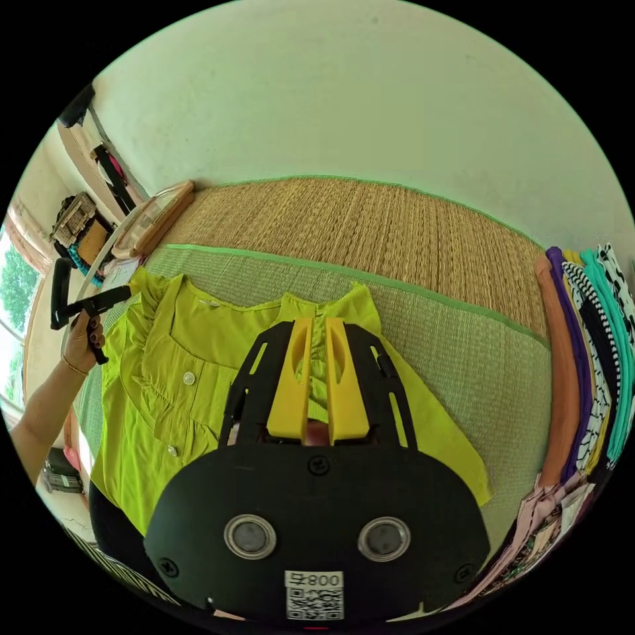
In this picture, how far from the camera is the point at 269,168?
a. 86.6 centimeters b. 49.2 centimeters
b. 49.2 centimeters
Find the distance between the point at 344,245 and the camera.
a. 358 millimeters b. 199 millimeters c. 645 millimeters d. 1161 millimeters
a. 358 millimeters
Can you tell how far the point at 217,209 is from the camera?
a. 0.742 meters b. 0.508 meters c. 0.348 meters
b. 0.508 meters
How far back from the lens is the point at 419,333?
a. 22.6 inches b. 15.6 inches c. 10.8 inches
c. 10.8 inches
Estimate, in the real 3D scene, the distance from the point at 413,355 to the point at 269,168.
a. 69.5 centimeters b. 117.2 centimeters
a. 69.5 centimeters
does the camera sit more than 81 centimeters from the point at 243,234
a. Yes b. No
b. No
